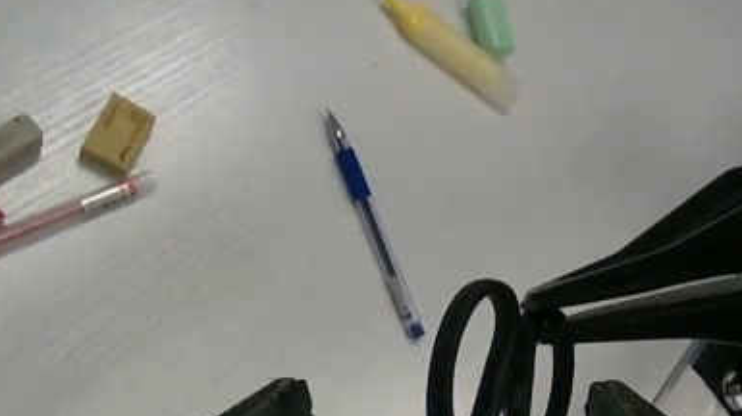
- If the image centre were the origin and the x-axis pointed right, would the yellow eraser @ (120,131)'s x value be positive or negative?
- negative
- From which side should air be blown at the yellow eraser to move it toward the photo's middle, right or left?
- left
